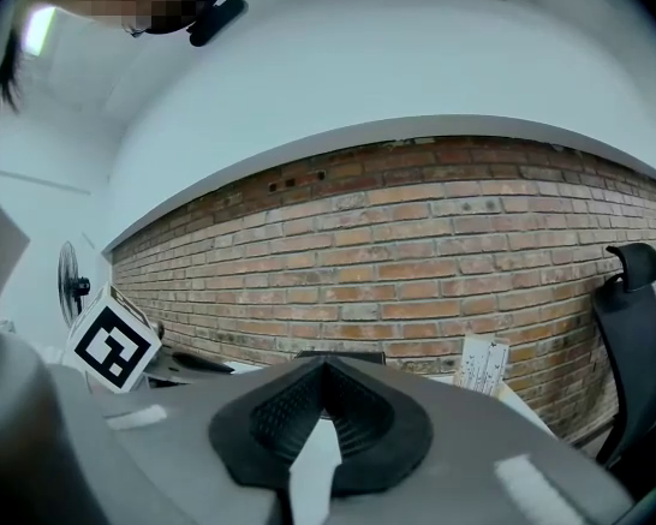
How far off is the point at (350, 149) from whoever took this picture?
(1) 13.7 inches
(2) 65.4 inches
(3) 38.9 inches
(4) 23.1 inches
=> 4
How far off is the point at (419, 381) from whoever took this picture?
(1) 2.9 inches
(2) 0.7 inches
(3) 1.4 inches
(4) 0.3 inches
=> 1
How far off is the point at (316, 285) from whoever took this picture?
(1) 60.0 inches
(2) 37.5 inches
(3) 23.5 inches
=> 3
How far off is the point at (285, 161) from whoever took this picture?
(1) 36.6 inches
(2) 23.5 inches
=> 2
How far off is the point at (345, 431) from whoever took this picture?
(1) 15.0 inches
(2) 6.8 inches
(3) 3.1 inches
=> 3
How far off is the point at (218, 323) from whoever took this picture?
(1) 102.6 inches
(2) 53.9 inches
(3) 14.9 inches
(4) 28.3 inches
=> 4
